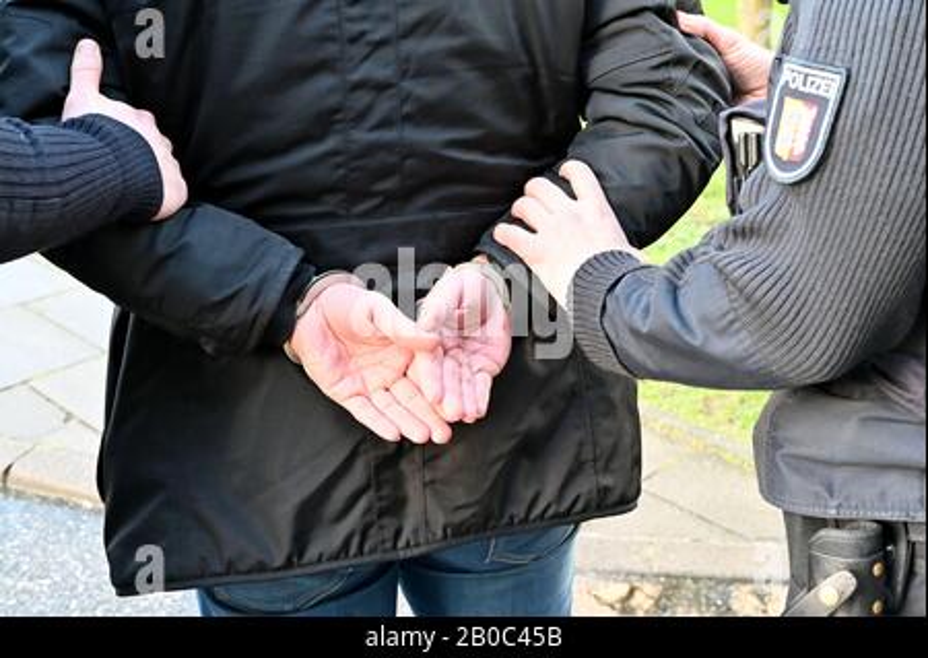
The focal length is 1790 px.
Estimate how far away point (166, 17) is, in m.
1.81
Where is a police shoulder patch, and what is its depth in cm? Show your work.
Position in the image: (803, 118)
Opposite edges: (782, 182), (817, 64)
Apparent size = sqrt((817 - 782)**2 + (182 - 64)**2) = 123 px
Actual size ~ 10.5 cm
Distance from the camera = focal length * actual size / apparent size = 1790 * 10.5 / 123 = 152.8 cm
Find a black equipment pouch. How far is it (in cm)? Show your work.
Position in the image: (743, 147)
Opposite edges: (733, 213), (747, 104)
Apparent size = sqrt((747 - 733)**2 + (213 - 104)**2) = 110 px
Actual size ~ 10.6 cm
Distance from the camera = focal length * actual size / apparent size = 1790 * 10.6 / 110 = 172.5 cm
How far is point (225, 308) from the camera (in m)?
1.83
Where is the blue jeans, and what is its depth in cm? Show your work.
Position in the image: (425, 584)
Opposite edges: (203, 605), (570, 568)
Apparent size = sqrt((570 - 203)**2 + (605 - 568)**2) = 369 px
Actual size ~ 42.9 cm
Distance from the camera = focal length * actual size / apparent size = 1790 * 42.9 / 369 = 208.1 cm
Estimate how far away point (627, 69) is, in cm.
196.9
